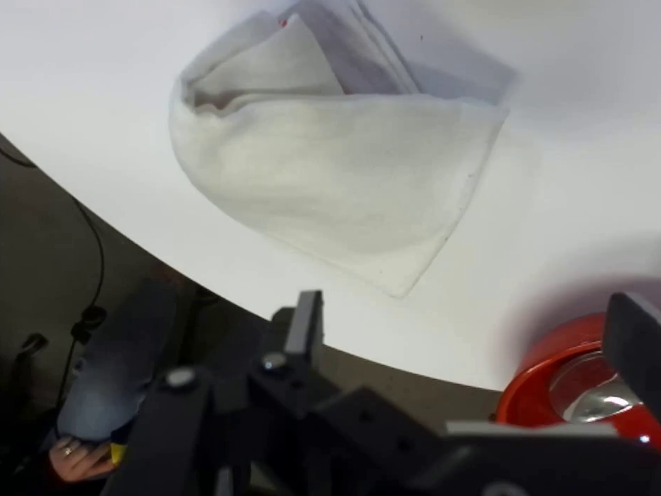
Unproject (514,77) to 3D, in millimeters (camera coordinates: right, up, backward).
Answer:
(95, 88, -262)

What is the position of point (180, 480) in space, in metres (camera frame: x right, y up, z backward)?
(-0.023, -0.036, -0.082)

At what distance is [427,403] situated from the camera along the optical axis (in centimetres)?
174.7

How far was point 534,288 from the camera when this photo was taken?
13.60 inches

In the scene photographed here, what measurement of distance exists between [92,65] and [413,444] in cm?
29.3

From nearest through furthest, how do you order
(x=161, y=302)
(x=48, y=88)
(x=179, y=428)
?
(x=179, y=428)
(x=48, y=88)
(x=161, y=302)

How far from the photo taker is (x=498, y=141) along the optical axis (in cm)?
28.4

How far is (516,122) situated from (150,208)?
0.789 ft

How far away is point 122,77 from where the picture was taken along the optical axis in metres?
0.300

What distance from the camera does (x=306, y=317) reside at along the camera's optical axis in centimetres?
13.7

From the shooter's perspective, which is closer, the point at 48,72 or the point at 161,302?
the point at 48,72

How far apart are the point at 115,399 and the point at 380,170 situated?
33.99 inches

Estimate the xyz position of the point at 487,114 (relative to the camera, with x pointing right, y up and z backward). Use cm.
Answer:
(8.5, 7.3, -27.5)

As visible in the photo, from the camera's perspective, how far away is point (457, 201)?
31.1 centimetres

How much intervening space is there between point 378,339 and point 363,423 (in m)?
0.318

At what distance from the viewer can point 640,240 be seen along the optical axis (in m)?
0.309

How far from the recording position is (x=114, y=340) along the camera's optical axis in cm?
107.7

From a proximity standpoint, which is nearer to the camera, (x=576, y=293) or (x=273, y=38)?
(x=273, y=38)

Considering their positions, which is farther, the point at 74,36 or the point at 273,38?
the point at 74,36

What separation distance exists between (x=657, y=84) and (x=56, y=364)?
1.975 meters

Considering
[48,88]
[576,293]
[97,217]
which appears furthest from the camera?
[97,217]

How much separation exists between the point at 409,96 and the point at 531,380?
8.35 inches

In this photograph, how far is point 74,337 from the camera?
165.4cm
